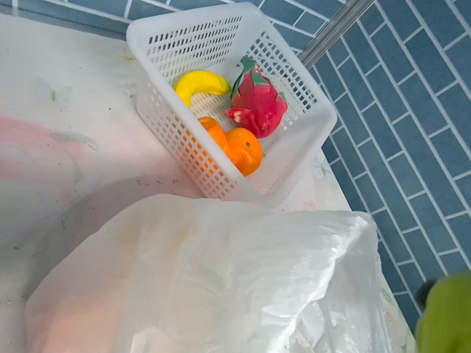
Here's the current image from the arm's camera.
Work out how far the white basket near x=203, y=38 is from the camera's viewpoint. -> roughly 41.6 centimetres
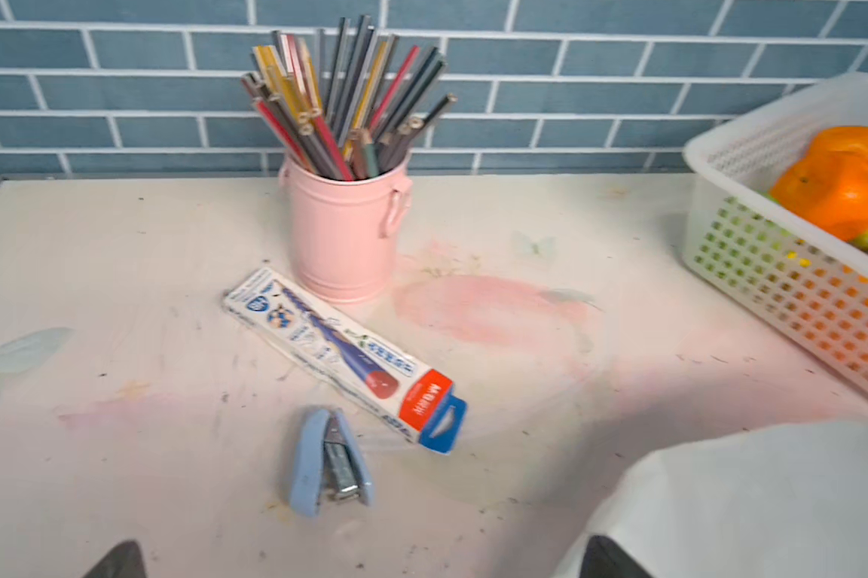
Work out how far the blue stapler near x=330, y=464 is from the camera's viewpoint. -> roughly 31.2 centimetres
